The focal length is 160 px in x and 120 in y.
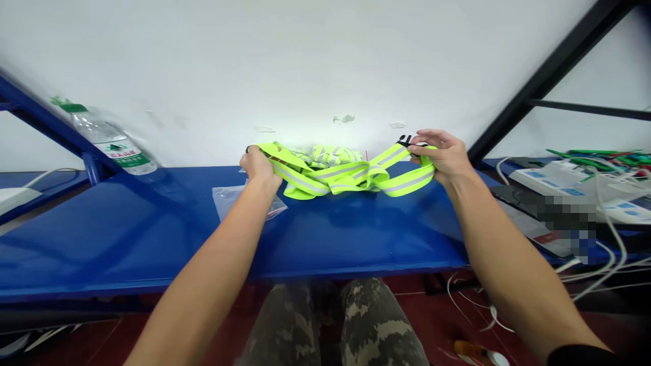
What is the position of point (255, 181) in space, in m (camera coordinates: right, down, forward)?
(-0.113, -0.004, 0.261)

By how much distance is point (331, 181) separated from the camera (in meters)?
0.318

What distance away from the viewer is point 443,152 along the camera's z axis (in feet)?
0.852

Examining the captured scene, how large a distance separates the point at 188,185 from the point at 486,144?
103.5cm

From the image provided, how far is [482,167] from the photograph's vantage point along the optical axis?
561 millimetres

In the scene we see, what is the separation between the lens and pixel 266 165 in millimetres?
278

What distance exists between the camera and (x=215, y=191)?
387 mm

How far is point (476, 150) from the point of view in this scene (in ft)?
1.734

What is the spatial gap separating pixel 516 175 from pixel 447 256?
14.92 inches

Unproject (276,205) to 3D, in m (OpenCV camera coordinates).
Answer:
(-0.109, 0.065, 0.357)

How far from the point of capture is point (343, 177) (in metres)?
0.324

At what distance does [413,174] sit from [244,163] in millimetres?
307

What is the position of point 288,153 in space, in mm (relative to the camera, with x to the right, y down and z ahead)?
(-79, -86, 349)

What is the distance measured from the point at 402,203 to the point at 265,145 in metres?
0.366

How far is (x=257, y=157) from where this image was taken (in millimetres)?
279

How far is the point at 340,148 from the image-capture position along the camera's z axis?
428mm
